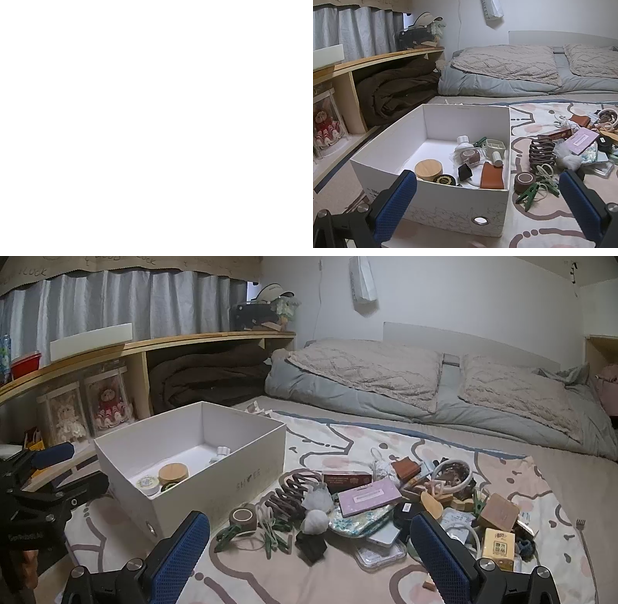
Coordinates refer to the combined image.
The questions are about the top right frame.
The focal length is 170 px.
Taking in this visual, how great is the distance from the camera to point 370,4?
0.81m

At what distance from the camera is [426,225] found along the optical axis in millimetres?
259

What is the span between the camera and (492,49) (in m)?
1.14

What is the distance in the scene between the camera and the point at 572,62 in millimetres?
977

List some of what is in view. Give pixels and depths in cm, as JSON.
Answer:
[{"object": "wooden-lidded jar", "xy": [428, 169], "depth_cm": 38.3}, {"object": "brown pouch", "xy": [492, 179], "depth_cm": 33.6}, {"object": "white box", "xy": [444, 207], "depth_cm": 22.0}, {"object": "patterned blanket", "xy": [544, 243], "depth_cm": 19.3}, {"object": "wooden shelf", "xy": [349, 66], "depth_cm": 50.1}]

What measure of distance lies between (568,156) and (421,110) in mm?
421

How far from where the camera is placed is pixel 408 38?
121.0 centimetres

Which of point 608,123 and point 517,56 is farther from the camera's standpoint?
point 517,56

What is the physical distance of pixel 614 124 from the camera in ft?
1.23

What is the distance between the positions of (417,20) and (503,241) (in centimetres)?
145.5

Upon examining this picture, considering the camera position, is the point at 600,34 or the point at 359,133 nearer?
the point at 359,133

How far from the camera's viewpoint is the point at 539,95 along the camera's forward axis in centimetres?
93.4

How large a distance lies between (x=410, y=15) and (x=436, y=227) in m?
1.68

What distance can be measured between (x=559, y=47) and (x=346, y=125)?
1.50 meters

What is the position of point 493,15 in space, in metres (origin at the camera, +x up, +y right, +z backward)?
(0.830, 0.194, -1.111)

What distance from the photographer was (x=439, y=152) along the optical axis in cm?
48.0

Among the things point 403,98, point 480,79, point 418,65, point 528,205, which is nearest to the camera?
point 528,205

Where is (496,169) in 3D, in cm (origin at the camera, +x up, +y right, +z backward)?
(-10.4, 6.9, -37.4)
